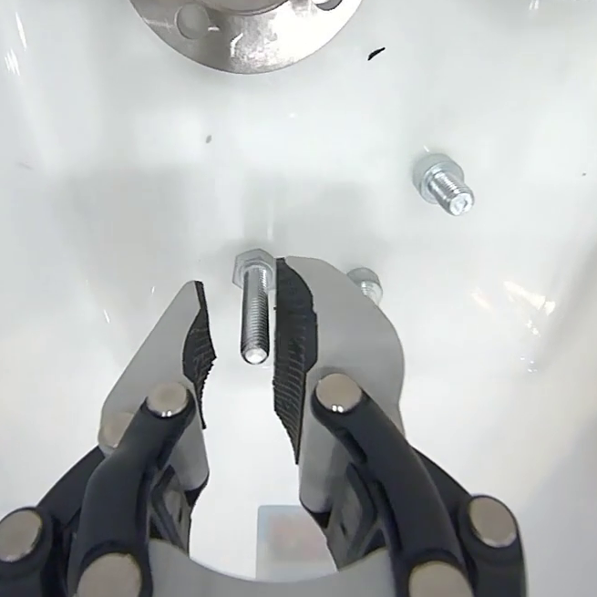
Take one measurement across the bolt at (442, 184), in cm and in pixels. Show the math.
Real span ≈ 1.3 cm
Endpoints: (422, 197), (463, 173)
Span in pixels = √((463 − 422)² + (197 − 173)²) = 48 px
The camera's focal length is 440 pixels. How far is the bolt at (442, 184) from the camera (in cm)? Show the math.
Depth = focal length × real span / span in pixels = 440 × 1.3 / 48 = 11.9 cm
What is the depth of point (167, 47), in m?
0.104
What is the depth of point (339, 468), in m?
0.082
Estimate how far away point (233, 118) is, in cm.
11.4
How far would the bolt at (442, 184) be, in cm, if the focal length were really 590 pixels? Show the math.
Depth = focal length × real span / span in pixels = 590 × 1.3 / 48 = 16.0 cm
